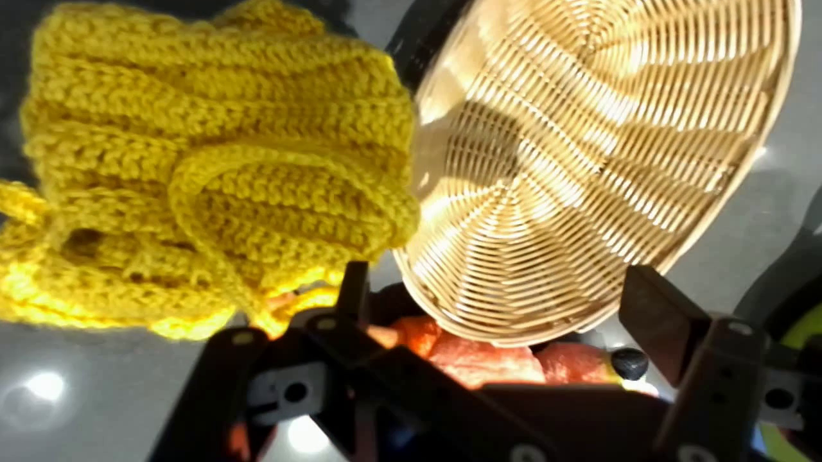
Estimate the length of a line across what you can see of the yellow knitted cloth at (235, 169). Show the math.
Physical span ≈ 13.6 cm
Endpoints: (35, 169), (410, 169)
Apparent span = 410 - 35 = 375 px
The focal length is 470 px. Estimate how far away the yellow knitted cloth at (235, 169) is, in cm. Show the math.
Distance = focal length × physical span / apparent span = 470 × 13.6 / 375 = 17.0 cm
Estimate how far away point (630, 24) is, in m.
0.25
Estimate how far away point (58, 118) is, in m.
0.17
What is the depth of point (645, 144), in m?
0.26
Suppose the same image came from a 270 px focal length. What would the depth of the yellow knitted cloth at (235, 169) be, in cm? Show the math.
Distance = focal length × physical span / apparent span = 270 × 13.6 / 375 = 9.8 cm
